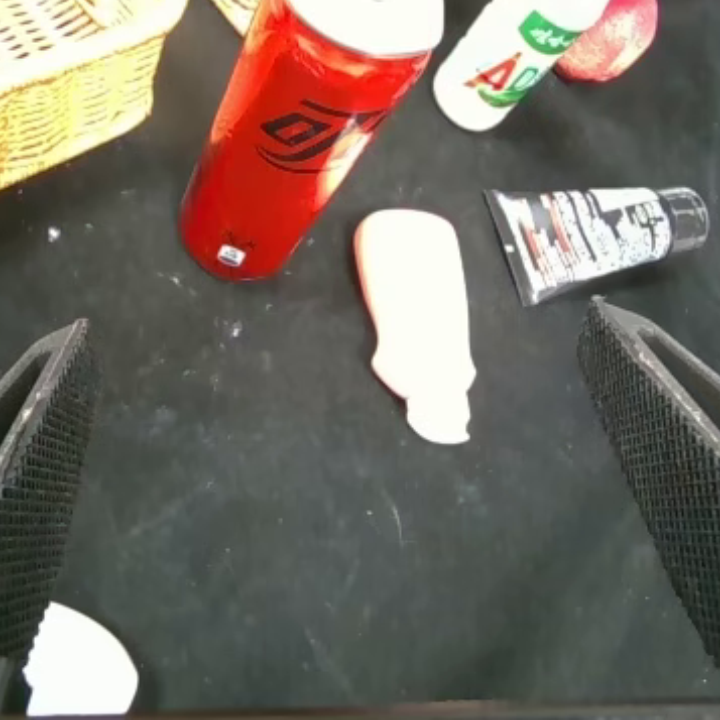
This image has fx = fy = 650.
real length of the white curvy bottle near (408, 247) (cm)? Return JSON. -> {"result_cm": 12}
